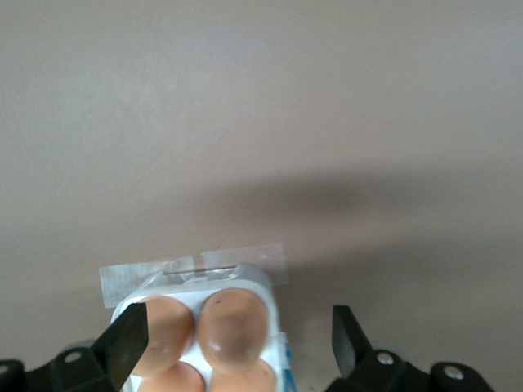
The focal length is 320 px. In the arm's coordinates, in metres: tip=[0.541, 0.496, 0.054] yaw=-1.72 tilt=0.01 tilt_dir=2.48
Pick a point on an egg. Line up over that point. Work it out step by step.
Egg: at (233, 324)
Going straight down, the gripper lands at: (244, 295)
Offset right in the image ≈ -0.006 m
Offset up in the image ≈ -0.011 m
Image right, in the arm's axes = (cos(yaw), sin(yaw)) = (cos(-1.72), sin(-1.72)) = (-0.149, -0.989)
Image up, in the arm's axes = (-sin(yaw), cos(yaw)) = (0.989, -0.149)
Move = offset right × image right + offset up × image up = -0.006 × (-0.149, -0.989) + (-0.011) × (0.989, -0.149) = (-0.010, 0.008) m
New position = tip + move = (0.541, 0.496) + (-0.010, 0.008) = (0.531, 0.504) m
Distance to move = √((-0.010)² + 0.008²) = 0.013 m
Lined up before the move (within 0.02 m)? 0.013 < 0.02, so yes
